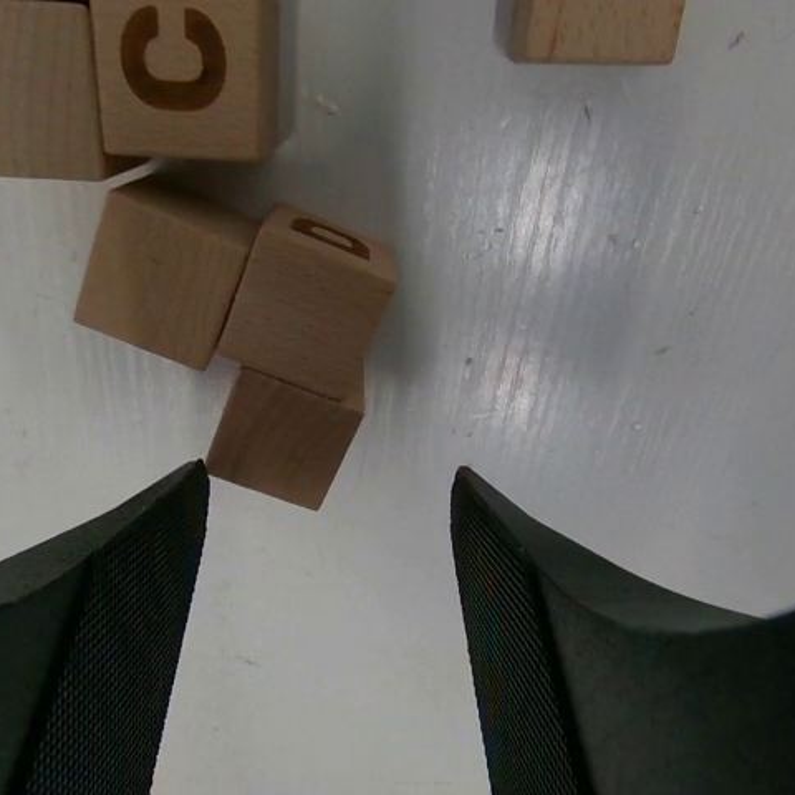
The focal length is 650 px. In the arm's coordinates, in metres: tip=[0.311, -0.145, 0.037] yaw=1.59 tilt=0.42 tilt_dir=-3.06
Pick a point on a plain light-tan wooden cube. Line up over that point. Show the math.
Plain light-tan wooden cube: pixel (282, 438)
Going straight down, the gripper lands at: (327, 472)
Offset right in the picture ≈ -0.010 m
Offset up in the picture ≈ 0.009 m
Picture right, in the arm's axes = (cos(yaw), sin(yaw)) = (cos(1.59), sin(1.59)) = (-0.019, 1.000)
Picture up, in the arm's axes = (-sin(yaw), cos(yaw)) = (-1.000, -0.019)
Move = offset right * picture right + offset up * picture up = -0.010 * (-0.019, 1.000) + 0.009 * (-1.000, -0.019) = (-0.009, -0.010) m
New position = tip + move = (0.311, -0.145) + (-0.009, -0.010) = (0.302, -0.155) m
Distance to move = sqrt((-0.009)^2 + (-0.010)^2) = 0.013 m
Lined up already (within 0.02 m)? 0.013 < 0.02, so yes
